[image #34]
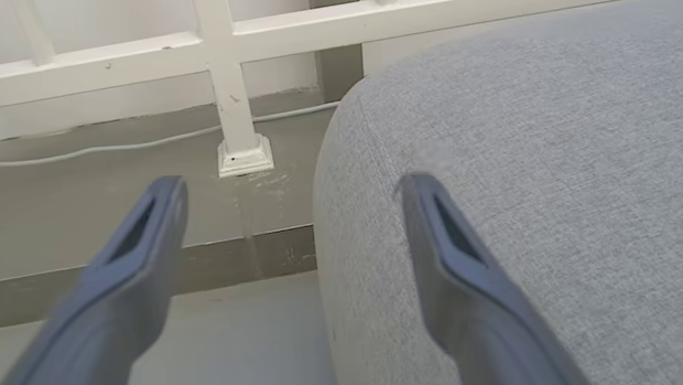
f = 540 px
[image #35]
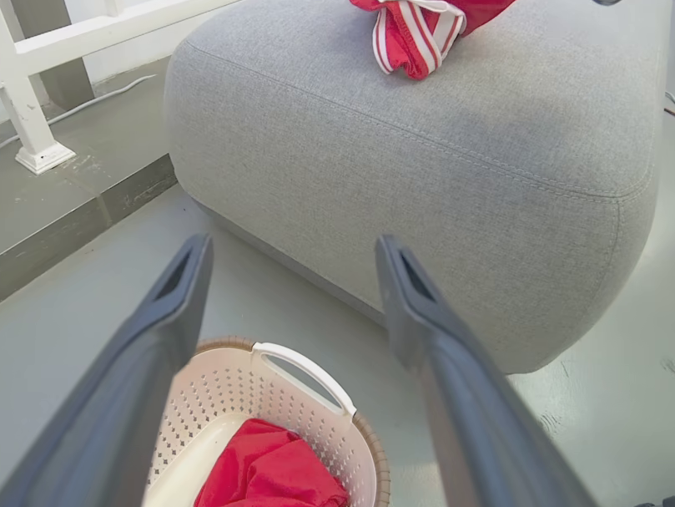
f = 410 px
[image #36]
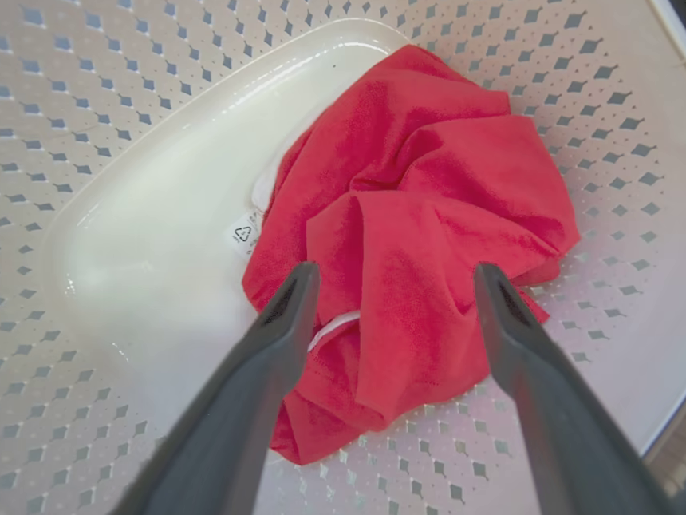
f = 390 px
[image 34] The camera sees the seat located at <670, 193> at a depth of 8.4 in.
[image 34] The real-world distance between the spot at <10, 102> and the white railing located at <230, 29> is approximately 10.9 in.
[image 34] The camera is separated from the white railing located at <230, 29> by 23.4 in.
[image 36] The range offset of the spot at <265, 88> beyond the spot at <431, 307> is 3.0 in.
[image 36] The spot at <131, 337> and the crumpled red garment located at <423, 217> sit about 6.1 in from each other.
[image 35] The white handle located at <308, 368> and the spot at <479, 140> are 9.7 in apart.
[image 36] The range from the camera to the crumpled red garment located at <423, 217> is 5.5 in.
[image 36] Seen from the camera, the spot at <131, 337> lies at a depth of 7.9 in.
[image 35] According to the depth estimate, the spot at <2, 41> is 18.9 in from the camera.
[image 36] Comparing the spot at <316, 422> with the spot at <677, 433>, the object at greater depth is the spot at <316, 422>.
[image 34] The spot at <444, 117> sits 11.4 in from the camera.
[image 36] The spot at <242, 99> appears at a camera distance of 8.3 in.
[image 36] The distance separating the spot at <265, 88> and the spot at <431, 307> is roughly 6.0 in.
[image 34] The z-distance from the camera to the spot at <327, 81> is 34.2 in.
